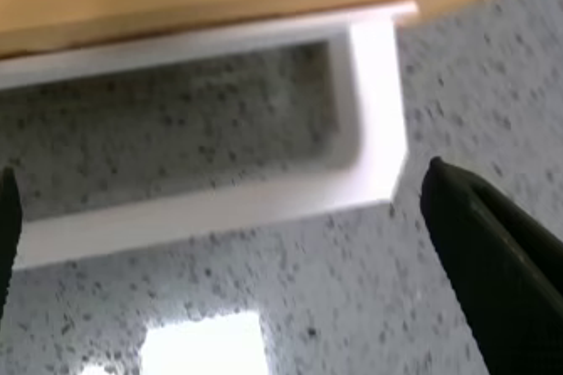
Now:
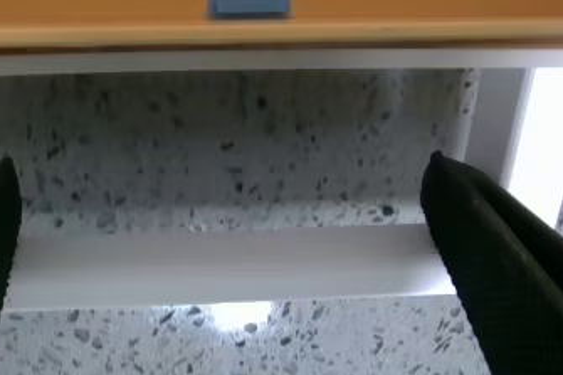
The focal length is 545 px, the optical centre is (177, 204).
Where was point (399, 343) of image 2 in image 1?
out of view
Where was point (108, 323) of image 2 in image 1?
out of view
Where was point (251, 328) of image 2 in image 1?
out of view
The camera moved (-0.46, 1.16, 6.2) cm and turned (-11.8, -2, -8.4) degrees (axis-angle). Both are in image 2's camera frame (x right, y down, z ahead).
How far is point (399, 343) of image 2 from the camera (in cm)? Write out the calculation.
Match in image 1: out of view, so can't triangulate
Depth by eye: about 16.6 cm
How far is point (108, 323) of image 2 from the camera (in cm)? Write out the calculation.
Match in image 1: out of view, so can't triangulate
Depth by eye: about 15.8 cm
